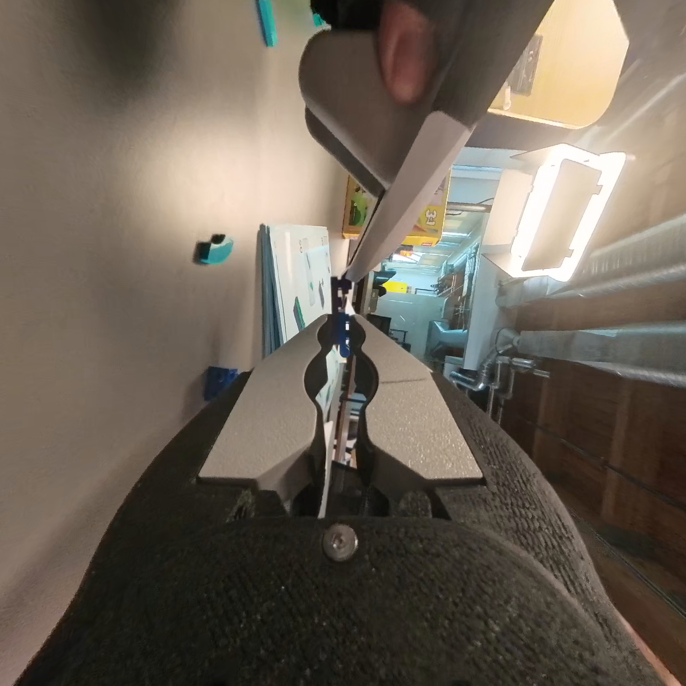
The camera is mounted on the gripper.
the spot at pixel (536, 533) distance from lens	5.5 cm
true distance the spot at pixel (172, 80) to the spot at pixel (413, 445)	12.9 cm
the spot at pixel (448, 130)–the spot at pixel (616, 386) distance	415.6 cm
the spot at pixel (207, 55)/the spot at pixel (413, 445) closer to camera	The spot at pixel (413, 445)
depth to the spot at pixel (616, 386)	305.1 cm
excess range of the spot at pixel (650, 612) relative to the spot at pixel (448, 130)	184.7 cm
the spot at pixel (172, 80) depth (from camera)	8.9 cm
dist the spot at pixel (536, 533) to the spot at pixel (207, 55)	17.0 cm
